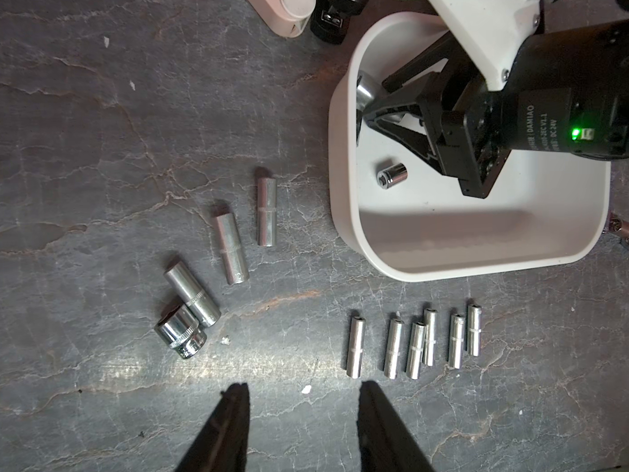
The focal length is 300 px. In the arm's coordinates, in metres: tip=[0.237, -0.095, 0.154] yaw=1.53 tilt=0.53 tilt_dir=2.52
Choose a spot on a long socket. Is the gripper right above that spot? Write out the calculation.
Long socket: at (397, 325)
Where the gripper would land: (244, 289)
Gap right in the picture ~ 0.132 m
Gap up in the picture ~ -0.038 m
Picture right, in the arm's axes = (cos(yaw), sin(yaw)) = (cos(1.53), sin(1.53)) = (0.041, 0.999)
Picture up, in the arm's axes = (-sin(yaw), cos(yaw)) = (-0.999, 0.041)
Move = gap right * picture right + gap up * picture up = 0.132 * (0.041, 0.999) + (-0.038) * (-0.999, 0.041) = (0.043, 0.130) m
Goal = tip + move = (0.237, -0.095) + (0.043, 0.130) = (0.280, 0.035) m
Distance to move = sqrt(0.043**2 + 0.130**2) = 0.137 m
Lined up (within 0.02 m)? 0.137 >= 0.02, so no
